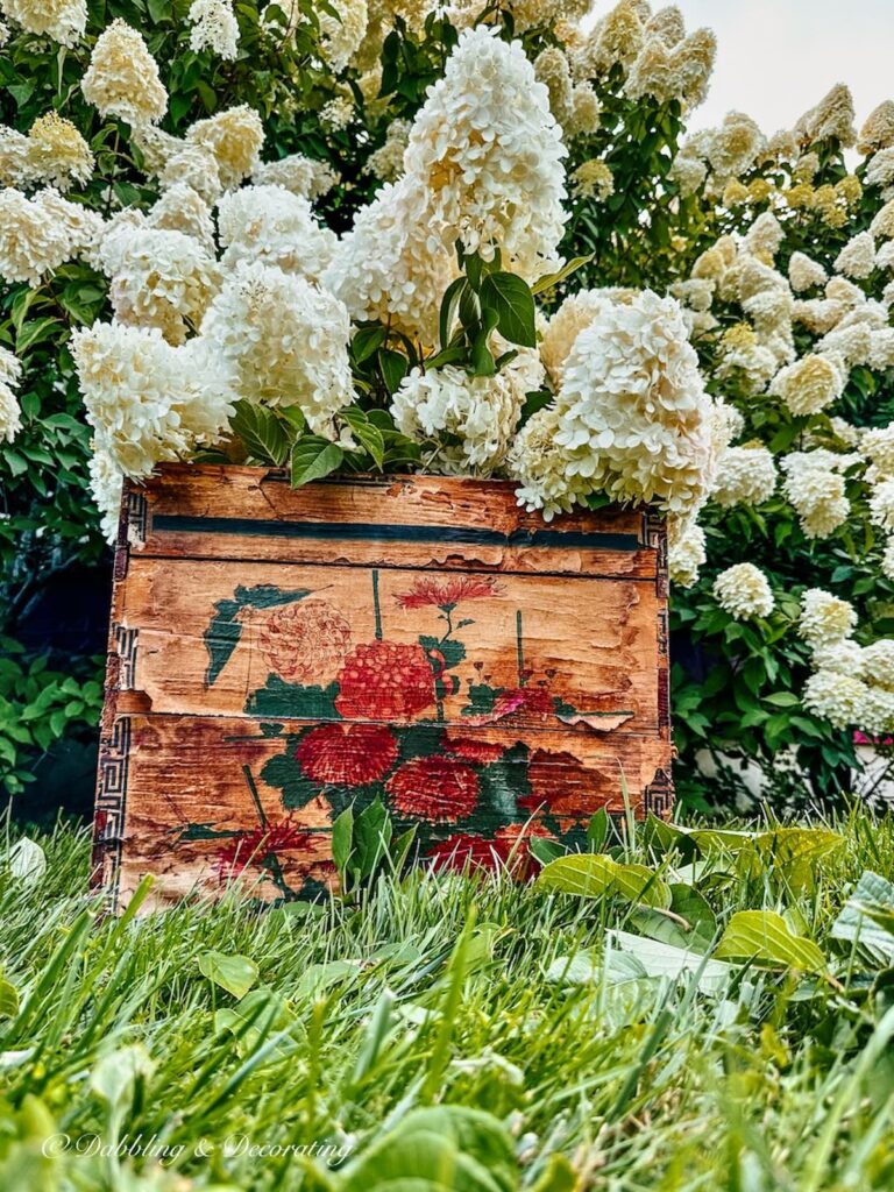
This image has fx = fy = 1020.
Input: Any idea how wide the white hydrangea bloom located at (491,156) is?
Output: 10.8cm.
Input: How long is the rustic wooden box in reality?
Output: 41.4cm.
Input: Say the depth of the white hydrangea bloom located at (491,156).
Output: 69.9cm.
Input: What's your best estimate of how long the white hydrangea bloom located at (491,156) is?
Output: 17.7cm.
